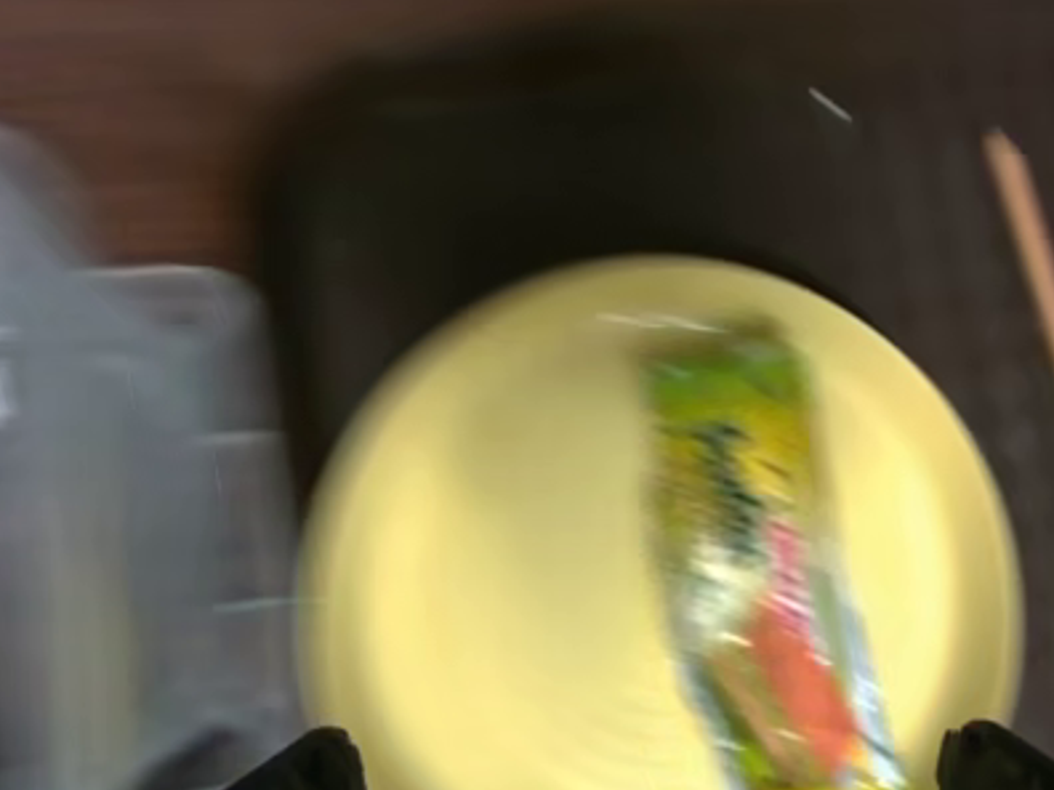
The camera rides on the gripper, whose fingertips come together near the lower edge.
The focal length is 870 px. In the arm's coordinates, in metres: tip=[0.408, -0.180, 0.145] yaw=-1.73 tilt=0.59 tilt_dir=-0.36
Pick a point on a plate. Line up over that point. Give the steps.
Plate: pixel (488, 660)
Going straight down, the gripper lands at: (571, 651)
Error right in the image ≈ -0.022 m
Error up in the image ≈ -0.003 m
Image right, in the arm's axes = (cos(yaw), sin(yaw)) = (cos(-1.73), sin(-1.73)) = (-0.159, -0.987)
Image up, in the arm's axes = (-sin(yaw), cos(yaw)) = (0.987, -0.159)
Move = error right × image right + error up × image up = -0.022 × (-0.159, -0.987) + (-0.003) × (0.987, -0.159) = (0.001, 0.022) m
New position = tip + move = (0.408, -0.180) + (0.001, 0.022) = (0.409, -0.158) m
Length of the move = √(0.001² + 0.022²) = 0.022 m
Lined up before moving (within 0.02 m)? 0.022 ≥ 0.02, so no
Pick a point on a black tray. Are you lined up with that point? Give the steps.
Black tray: pixel (754, 134)
Going straight down, the gripper lands at: (571, 651)
Error right in the image ≈ 0.052 m
Error up in the image ≈ 0.151 m
Image right, in the arm's axes = (cos(yaw), sin(yaw)) = (cos(-1.73), sin(-1.73)) = (-0.159, -0.987)
Image up, in the arm's axes = (-sin(yaw), cos(yaw)) = (0.987, -0.159)
Move = error right × image right + error up × image up = 0.052 × (-0.159, -0.987) + 0.151 × (0.987, -0.159) = (0.141, -0.075) m
New position = tip + move = (0.408, -0.180) + (0.141, -0.075) = (0.549, -0.255) m
Length of the move = √(0.141² + (-0.075)²) = 0.160 m
Lined up (within 0.02 m)? 0.160 ≥ 0.02, so no
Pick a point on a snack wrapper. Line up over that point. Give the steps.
Snack wrapper: pixel (765, 626)
Going straight down, the gripper lands at: (571, 651)
Error right in the image ≈ 0.052 m
Error up in the image ≈ 0.007 m
Image right, in the arm's axes = (cos(yaw), sin(yaw)) = (cos(-1.73), sin(-1.73)) = (-0.159, -0.987)
Image up, in the arm's axes = (-sin(yaw), cos(yaw)) = (0.987, -0.159)
Move = error right × image right + error up × image up = 0.052 × (-0.159, -0.987) + 0.007 × (0.987, -0.159) = (-0.001, -0.052) m
New position = tip + move = (0.408, -0.180) + (-0.001, -0.052) = (0.407, -0.232) m
Length of the move = √((-0.001)² + (-0.052)²) = 0.052 m
Lined up before moving (within 0.02 m)? 0.052 ≥ 0.02, so no
